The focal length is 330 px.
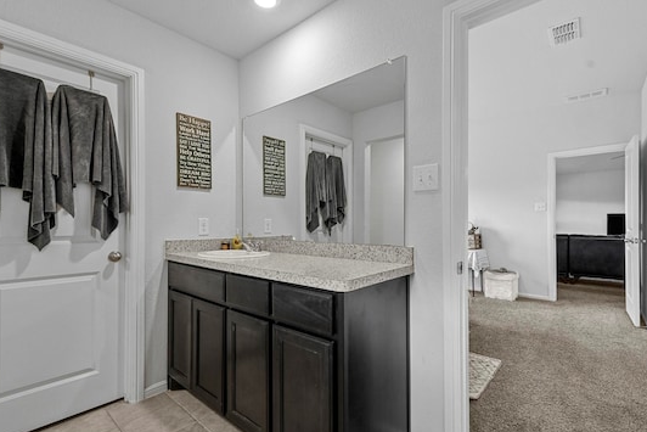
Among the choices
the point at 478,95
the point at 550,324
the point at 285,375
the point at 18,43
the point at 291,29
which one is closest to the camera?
the point at 285,375

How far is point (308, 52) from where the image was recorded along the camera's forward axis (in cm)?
211

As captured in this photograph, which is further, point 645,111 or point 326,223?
point 645,111

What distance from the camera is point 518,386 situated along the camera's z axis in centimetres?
211

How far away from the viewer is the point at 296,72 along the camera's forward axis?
7.21 ft

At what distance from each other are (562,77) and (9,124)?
181 inches

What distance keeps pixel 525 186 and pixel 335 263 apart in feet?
13.3

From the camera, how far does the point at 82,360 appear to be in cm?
195

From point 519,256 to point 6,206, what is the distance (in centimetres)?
535

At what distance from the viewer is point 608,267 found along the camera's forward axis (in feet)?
16.9

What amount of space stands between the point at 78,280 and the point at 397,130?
6.52 ft

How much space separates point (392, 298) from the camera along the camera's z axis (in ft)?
4.81

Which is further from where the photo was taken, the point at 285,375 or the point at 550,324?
the point at 550,324

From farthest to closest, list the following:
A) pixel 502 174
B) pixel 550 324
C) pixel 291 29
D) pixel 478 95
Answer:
pixel 502 174, pixel 478 95, pixel 550 324, pixel 291 29

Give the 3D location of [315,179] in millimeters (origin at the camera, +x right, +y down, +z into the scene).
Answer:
(-46, -235, 2144)

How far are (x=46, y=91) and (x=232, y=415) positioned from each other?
78.0 inches

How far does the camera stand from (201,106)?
7.93ft

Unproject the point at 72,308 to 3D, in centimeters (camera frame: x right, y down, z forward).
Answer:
(-143, 53, 192)

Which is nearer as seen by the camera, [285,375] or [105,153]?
[285,375]

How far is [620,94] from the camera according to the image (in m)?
3.87

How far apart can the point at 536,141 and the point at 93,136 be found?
506 centimetres

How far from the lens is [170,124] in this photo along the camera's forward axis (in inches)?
88.8

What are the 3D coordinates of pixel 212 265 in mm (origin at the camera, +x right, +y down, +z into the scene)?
(-599, 272, 1803)
